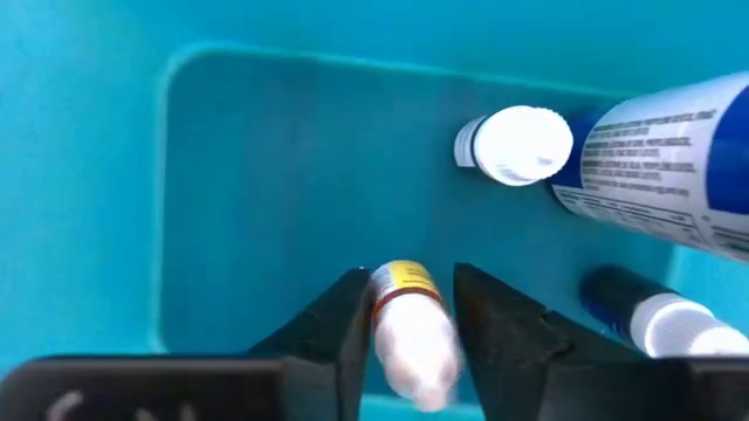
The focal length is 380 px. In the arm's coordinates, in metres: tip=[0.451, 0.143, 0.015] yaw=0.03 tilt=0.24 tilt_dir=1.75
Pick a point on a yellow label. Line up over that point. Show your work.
Yellow label: pixel (412, 276)
Where the gripper would land: (413, 276)
Gap right in the picture ≈ -0.001 m
Gap up in the picture ≈ 0.004 m
Picture right, in the arm's axes = (cos(yaw), sin(yaw)) = (cos(0.03), sin(0.03)) = (1.000, 0.030)
Picture up, in the arm's axes = (-sin(yaw), cos(yaw)) = (-0.030, 1.000)
Move = gap right · picture right + gap up · picture up = -0.001 · (1.000, 0.030) + 0.004 · (-0.030, 1.000) = (-0.001, 0.004) m
Goal = tip + move = (0.451, 0.143) + (-0.001, 0.004) = (0.450, 0.147) m
Length of the move = √((-0.001)² + 0.004²) = 0.004 m
Lined up already (within 0.02 m)? 0.004 < 0.02, so yes
